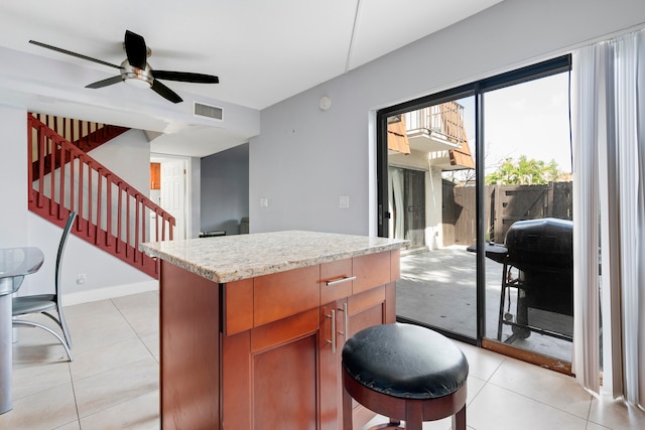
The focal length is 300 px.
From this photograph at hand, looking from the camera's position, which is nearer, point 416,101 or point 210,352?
point 210,352

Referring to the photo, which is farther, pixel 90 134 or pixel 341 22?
pixel 90 134

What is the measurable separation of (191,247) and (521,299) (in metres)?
2.35

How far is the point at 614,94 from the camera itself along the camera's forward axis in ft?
5.43

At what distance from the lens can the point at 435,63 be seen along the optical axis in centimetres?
245

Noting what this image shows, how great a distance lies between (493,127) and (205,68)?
109 inches

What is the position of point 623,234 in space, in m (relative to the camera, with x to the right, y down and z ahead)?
(1.65, 0.10, 1.63)

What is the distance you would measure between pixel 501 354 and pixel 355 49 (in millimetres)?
2783

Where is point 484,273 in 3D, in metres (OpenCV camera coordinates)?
(1.27, 0.46, 2.34)

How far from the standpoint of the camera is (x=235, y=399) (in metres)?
0.92

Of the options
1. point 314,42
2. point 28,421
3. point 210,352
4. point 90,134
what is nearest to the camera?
point 210,352

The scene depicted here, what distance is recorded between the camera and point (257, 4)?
83.2 inches

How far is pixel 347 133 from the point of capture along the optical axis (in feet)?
10.3

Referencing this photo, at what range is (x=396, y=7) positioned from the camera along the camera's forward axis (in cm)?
213

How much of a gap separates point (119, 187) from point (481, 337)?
4485mm

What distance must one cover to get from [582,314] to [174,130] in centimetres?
449

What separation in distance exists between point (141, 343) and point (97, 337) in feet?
1.49

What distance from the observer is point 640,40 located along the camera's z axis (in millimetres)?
1597

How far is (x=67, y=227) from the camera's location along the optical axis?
2.21m

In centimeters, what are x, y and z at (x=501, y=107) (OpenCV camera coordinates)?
(136, -82, 225)

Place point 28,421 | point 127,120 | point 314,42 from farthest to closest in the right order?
point 127,120 → point 314,42 → point 28,421

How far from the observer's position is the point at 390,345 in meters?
1.01

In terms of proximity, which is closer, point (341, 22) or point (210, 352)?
point (210, 352)
